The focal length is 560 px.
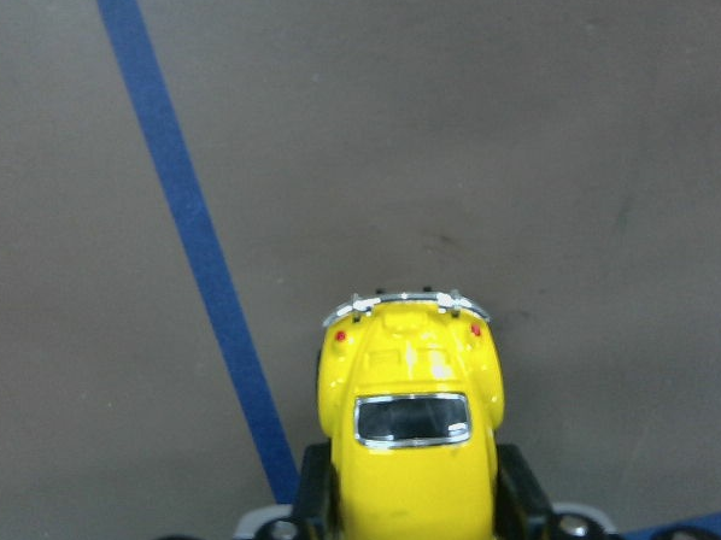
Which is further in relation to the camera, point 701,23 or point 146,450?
point 146,450

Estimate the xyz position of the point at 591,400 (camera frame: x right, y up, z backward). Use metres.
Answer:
(0.069, -0.039, -0.167)

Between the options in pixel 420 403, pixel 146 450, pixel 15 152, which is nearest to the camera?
pixel 420 403

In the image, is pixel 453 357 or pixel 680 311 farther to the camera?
pixel 680 311

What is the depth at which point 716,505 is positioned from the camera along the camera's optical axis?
0.571 feet

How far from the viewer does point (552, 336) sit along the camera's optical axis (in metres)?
0.16

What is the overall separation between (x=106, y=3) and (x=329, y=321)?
101 mm

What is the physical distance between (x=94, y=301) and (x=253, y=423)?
60 mm

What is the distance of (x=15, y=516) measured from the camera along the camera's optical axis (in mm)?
188

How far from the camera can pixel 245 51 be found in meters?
0.15

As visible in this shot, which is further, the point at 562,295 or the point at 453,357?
the point at 562,295

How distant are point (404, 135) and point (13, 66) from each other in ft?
0.34

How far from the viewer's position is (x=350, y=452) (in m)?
0.13

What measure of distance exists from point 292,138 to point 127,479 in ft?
0.40

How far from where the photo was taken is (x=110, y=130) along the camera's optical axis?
0.15 m

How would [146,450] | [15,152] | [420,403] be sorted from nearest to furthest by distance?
[420,403] → [15,152] → [146,450]

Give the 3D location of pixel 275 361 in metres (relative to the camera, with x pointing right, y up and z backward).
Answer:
(-0.025, -0.027, -0.168)

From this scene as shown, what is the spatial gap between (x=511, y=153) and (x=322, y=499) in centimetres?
9.9

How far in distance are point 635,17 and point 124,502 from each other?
0.678 feet

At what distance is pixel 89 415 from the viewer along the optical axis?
176 millimetres

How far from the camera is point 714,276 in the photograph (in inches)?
6.09

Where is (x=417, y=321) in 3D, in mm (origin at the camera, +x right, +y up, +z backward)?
(15, -13, -142)

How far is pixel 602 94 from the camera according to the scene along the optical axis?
0.14 meters
